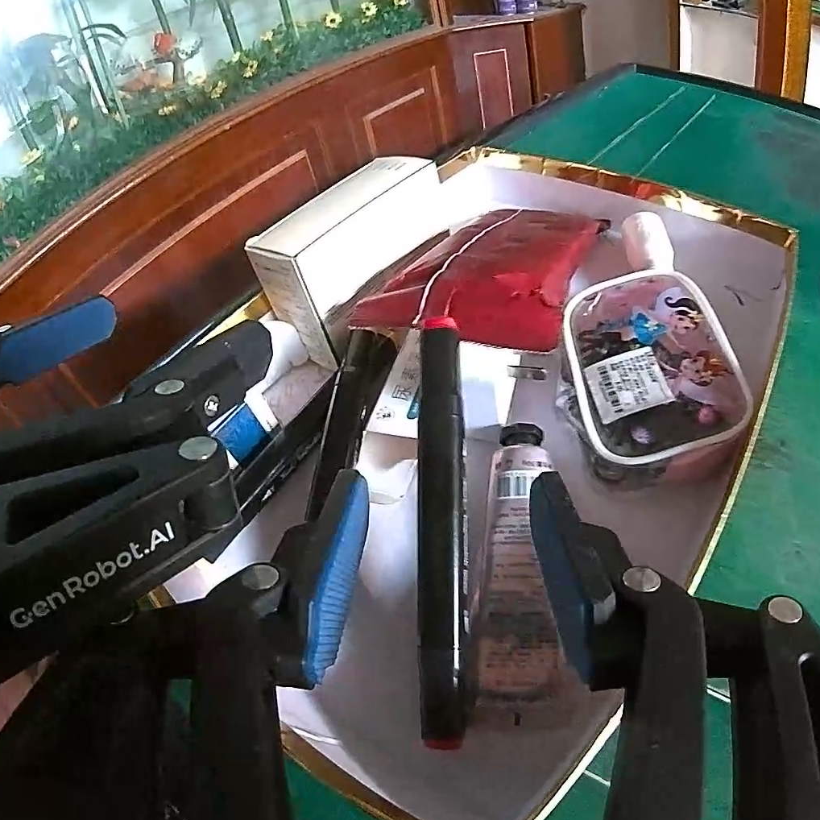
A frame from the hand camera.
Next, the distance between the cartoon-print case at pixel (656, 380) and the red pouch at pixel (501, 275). 7.3 cm
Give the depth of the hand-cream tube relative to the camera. 15.6 cm
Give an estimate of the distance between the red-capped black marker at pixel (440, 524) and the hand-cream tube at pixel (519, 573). 4.2 cm
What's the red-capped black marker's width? 1.4 cm
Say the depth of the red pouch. 19.3 cm
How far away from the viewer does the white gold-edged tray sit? 13.1 cm
